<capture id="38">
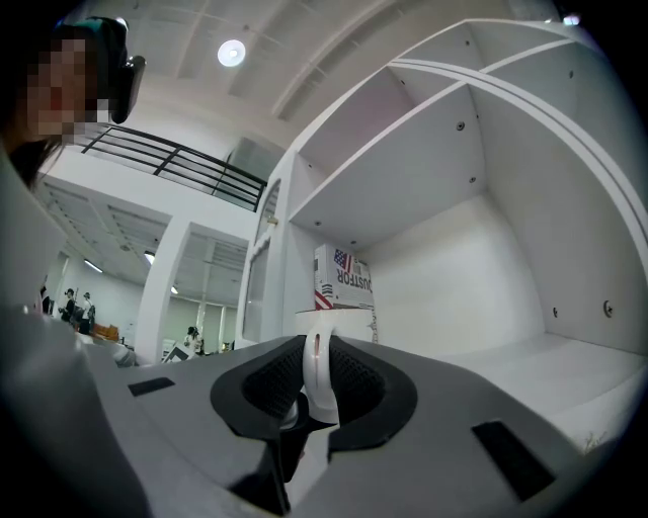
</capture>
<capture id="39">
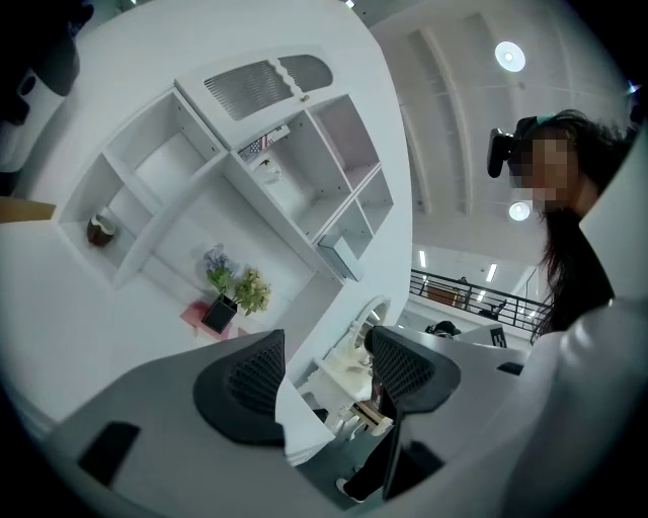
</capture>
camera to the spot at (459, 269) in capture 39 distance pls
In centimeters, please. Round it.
I'd estimate 490 centimeters.
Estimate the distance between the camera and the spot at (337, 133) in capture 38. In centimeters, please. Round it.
I'd estimate 42 centimeters.
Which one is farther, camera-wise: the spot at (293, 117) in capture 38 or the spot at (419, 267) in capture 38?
The more distant is the spot at (293, 117) in capture 38.
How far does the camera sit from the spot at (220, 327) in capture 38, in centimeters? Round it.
Maybe 565 centimeters.
